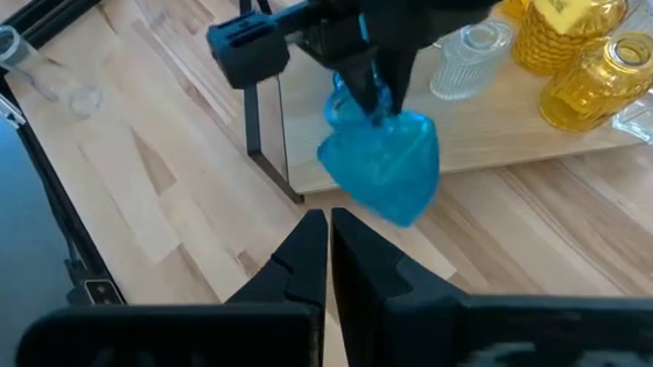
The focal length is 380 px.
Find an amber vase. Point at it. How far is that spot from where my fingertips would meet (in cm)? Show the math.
Where the fingertips would meet: at (327, 224), depth: about 10.9 cm
Amber vase: at (605, 79), depth: about 30.0 cm
Forward = object depth - fingertip depth = 30.0 - 10.9 = 19.1 cm
Right of the fingertips: about 24.1 cm
Down from the fingertips: about -8.2 cm
Straight-line distance = sqrt(forward^2 + right^2 + down^2) = sqrt(19.1^2 + 24.1^2 + (-8.2)^2) = 31.8 cm
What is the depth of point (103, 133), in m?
0.534
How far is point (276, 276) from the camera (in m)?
0.066
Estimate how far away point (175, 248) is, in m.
0.460
